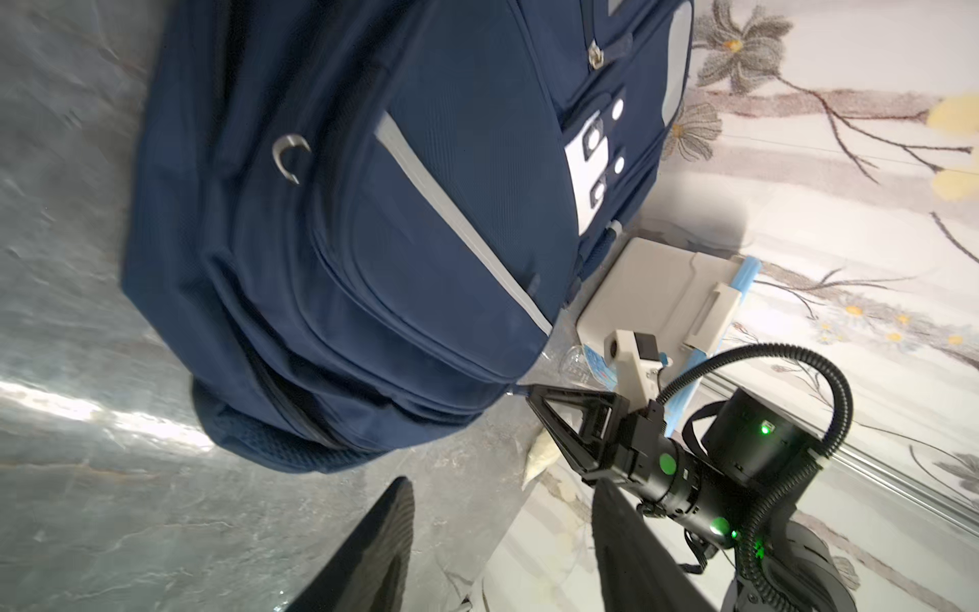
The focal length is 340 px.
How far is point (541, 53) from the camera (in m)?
0.189
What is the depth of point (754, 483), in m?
0.270
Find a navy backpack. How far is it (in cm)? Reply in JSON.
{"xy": [395, 164], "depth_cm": 13.9}
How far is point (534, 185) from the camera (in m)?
0.229
